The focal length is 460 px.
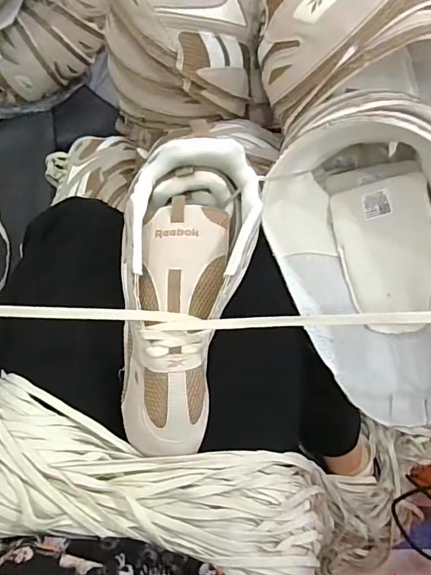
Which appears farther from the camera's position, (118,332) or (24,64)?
(24,64)

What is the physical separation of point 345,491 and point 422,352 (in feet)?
0.818

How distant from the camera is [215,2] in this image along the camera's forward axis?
441 millimetres

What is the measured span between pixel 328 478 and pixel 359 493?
66 mm

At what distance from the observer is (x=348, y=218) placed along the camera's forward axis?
1.545ft

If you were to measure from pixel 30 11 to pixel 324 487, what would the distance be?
737mm

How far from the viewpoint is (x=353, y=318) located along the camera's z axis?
366 millimetres

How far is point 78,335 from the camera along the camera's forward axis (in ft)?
1.325

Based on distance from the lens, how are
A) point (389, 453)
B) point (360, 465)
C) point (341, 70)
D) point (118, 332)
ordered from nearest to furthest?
1. point (118, 332)
2. point (341, 70)
3. point (360, 465)
4. point (389, 453)

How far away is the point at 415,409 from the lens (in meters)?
0.426

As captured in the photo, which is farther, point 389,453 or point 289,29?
point 389,453

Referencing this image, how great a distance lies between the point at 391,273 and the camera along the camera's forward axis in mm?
450

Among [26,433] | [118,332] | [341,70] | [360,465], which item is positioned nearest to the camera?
[26,433]

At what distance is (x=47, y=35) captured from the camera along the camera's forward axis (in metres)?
0.669

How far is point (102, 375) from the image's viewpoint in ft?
1.340

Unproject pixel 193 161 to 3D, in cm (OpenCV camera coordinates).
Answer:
(-2.0, -10.8, 40.9)

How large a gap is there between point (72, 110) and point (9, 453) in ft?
1.920

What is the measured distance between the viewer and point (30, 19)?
2.129ft

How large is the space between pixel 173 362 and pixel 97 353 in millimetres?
78

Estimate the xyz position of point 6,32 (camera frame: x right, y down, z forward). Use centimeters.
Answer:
(-29.1, -35.2, 64.4)

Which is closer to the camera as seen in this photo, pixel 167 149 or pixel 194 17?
pixel 167 149

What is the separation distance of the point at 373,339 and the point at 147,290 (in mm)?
224

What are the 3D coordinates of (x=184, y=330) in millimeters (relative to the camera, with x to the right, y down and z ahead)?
(-26, 37, 383)
